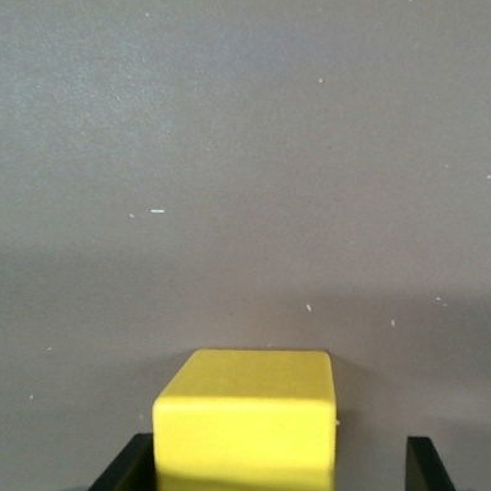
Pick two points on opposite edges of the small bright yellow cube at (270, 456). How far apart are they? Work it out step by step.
True size ≈ 4.9 cm
Opposite edges: (155, 456), (335, 456)
Apparent size = 335 - 155 = 180 px
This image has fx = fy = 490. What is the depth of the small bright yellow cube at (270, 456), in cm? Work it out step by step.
Depth = focal length × true size / apparent size = 490 × 4.9 / 180 = 13.3 cm
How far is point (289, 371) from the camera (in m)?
0.156
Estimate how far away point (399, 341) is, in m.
0.177
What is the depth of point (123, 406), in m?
0.182
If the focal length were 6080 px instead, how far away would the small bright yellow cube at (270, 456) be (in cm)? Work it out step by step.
Depth = focal length × true size / apparent size = 6080 × 4.9 / 180 = 165.5 cm
